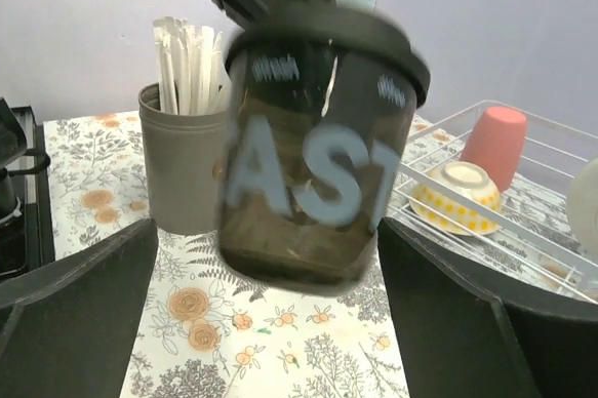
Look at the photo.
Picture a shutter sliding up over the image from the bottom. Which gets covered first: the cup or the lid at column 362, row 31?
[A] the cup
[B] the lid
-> A
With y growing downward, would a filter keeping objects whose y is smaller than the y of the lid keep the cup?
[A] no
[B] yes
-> A
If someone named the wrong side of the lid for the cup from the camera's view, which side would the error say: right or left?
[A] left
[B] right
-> B
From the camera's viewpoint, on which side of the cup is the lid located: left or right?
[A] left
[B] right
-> B
